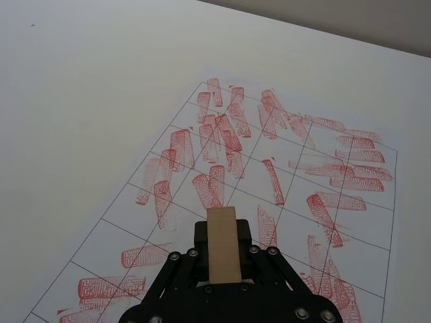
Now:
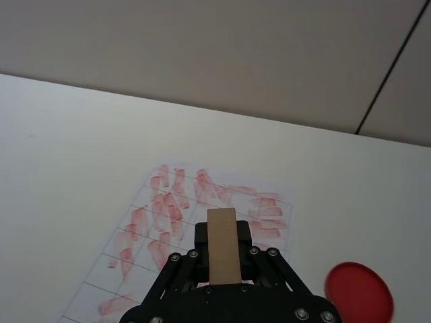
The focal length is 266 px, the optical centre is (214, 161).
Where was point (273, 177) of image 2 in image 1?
[367, 112]
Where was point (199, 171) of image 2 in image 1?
[264, 91]
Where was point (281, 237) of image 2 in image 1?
[386, 191]
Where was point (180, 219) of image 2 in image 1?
[239, 150]
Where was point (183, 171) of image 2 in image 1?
[242, 89]
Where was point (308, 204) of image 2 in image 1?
[420, 153]
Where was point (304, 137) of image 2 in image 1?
[408, 66]
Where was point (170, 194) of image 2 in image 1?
[224, 116]
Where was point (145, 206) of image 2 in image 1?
[190, 129]
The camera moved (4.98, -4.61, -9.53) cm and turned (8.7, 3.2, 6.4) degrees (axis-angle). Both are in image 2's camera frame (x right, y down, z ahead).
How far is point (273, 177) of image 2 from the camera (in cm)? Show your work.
Same point in image 1: (367, 112)
Lens distortion: small
Without the rotation = (367, 112) rotated by (-8.7, -3.2, -6.4) degrees = (341, 139)
Parallax in x = 341 - 273 = 68 px
Pixels from centre = 341 - 214 = 127 px
Depth = (focal length * move right - pixels from centre * move ahead) / parallax = (266 * 4.98 - 127 * (-9.53)) / 68 = (1324.68 - (-1210.31)) / 68 = 2534.99 / 68 = 37.3 cm
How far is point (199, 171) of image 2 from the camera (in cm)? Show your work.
Same point in image 1: (264, 91)
Lens distortion: small
Without the rotation = (264, 91) rotated by (-8.7, -3.2, -6.4) degrees = (242, 129)
Parallax in x = 242 - 199 = 43 px
Pixels from centre = 242 - 214 = 28 px
Depth = (focal length * move right - pixels from centre * move ahead) / parallax = (266 * 4.98 - 28 * (-9.53)) / 43 = (1324.68 - (-266.84)) / 43 = 1591.52 / 43 = 37.0 cm
